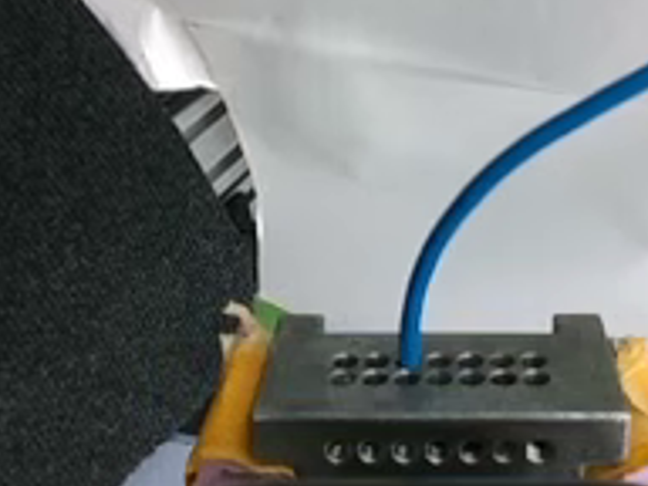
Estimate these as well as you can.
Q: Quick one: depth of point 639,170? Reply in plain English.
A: 37.2 centimetres or so.
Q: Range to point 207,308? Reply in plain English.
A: About 56.3 centimetres.
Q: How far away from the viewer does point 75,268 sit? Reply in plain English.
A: Approximately 49.8 centimetres.
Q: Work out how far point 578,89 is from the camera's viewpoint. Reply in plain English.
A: Depth: 36.7 centimetres.
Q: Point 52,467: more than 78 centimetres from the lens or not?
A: no
